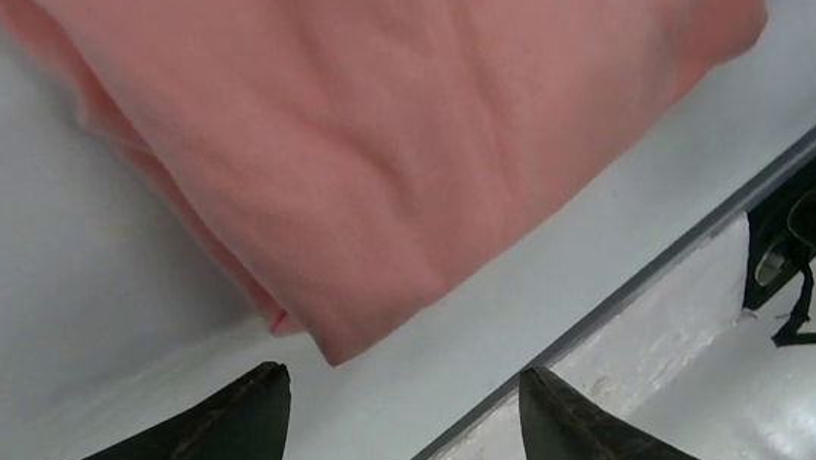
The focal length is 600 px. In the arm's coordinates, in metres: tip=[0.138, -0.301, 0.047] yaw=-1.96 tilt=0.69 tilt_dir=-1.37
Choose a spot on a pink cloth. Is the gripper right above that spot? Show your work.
Pink cloth: pixel (358, 110)
Going straight down, the gripper lands at: (330, 303)
Gap right in the image ≈ -0.002 m
Gap up in the image ≈ 0.063 m
Image right, in the arm's axes = (cos(yaw), sin(yaw)) = (cos(-1.96), sin(-1.96)) = (-0.379, -0.925)
Image up, in the arm's axes = (-sin(yaw), cos(yaw)) = (0.925, -0.379)
Move = gap right × image right + gap up × image up = -0.002 × (-0.379, -0.925) + 0.063 × (0.925, -0.379) = (0.059, -0.022) m
Goal = tip + move = (0.138, -0.301) + (0.059, -0.022) = (0.197, -0.323) m
Length of the move = √(0.059² + (-0.022)²) = 0.063 m
Lined up (within 0.02 m)? 0.063 ≥ 0.02, so no
